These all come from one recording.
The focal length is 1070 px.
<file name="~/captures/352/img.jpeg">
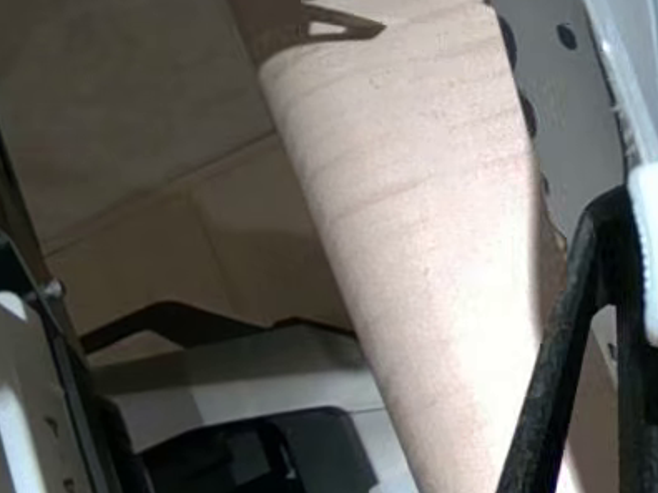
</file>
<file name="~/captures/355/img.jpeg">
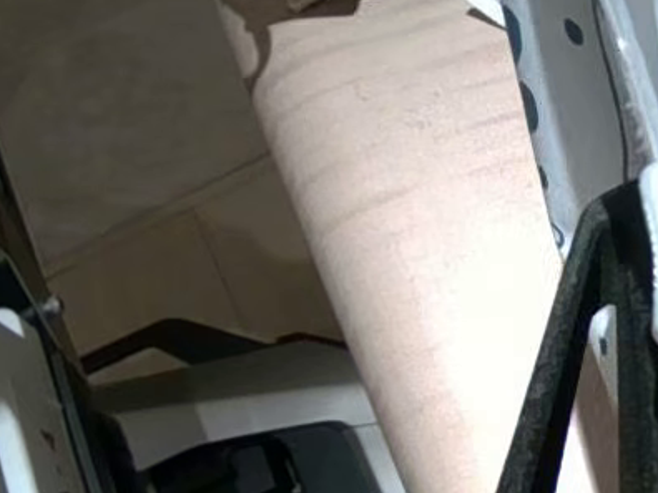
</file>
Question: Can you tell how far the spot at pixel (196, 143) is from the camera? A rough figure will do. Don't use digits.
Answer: One thousand four hundred two millimetres

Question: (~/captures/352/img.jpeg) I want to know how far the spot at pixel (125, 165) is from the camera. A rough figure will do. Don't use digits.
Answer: One thousand four hundred three millimetres

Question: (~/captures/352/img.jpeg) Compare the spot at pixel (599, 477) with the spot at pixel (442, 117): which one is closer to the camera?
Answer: The spot at pixel (599, 477)

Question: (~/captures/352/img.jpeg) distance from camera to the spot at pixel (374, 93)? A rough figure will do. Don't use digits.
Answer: Four hundred eight millimetres

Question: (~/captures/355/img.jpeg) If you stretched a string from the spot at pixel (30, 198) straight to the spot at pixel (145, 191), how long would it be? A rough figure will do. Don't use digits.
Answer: One hundred fifty-six millimetres

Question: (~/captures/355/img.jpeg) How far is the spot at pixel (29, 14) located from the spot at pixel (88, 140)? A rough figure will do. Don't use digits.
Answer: Two hundred thirty-eight millimetres

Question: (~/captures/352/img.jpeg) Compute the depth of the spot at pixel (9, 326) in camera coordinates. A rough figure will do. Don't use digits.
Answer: Five hundred one millimetres

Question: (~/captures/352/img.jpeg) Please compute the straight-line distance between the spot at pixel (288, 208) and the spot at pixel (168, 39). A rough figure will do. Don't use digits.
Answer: Three hundred twelve millimetres

